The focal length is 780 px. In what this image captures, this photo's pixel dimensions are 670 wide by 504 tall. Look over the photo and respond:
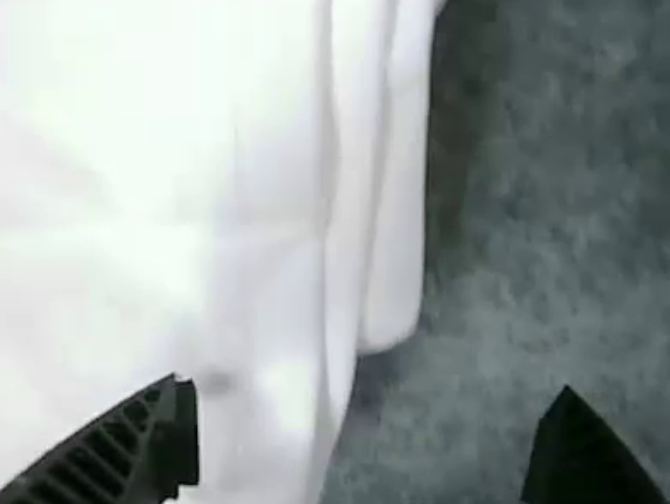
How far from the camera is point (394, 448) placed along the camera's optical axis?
0.16 metres

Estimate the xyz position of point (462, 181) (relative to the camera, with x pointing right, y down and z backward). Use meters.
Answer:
(0.022, -0.012, -0.140)

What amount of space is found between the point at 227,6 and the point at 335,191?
0.04m

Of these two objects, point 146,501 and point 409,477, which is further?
point 409,477

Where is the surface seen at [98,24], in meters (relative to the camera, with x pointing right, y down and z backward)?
(-0.039, -0.038, -0.128)

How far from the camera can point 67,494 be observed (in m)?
0.10

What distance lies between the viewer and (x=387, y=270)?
146 millimetres

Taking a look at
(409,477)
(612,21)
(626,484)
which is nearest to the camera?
(626,484)

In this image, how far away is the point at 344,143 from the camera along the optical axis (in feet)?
0.45

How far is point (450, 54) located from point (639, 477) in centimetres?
7.0

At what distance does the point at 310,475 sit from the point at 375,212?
2.29 inches

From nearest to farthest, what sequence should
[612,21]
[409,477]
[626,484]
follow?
1. [626,484]
2. [612,21]
3. [409,477]

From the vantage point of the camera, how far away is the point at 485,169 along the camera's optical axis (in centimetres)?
14.0

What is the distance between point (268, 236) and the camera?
0.467ft

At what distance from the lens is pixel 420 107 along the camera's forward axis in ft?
0.44

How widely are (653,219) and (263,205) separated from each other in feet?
0.22

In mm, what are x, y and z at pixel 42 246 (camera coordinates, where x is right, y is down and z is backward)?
(-55, -1, -142)

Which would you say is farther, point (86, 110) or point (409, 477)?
point (409, 477)

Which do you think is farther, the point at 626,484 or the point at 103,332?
the point at 103,332

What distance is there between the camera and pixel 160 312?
14.7 cm

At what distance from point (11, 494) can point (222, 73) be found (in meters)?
0.07

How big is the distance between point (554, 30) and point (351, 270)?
5.1 centimetres

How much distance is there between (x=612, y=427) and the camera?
15.8 cm
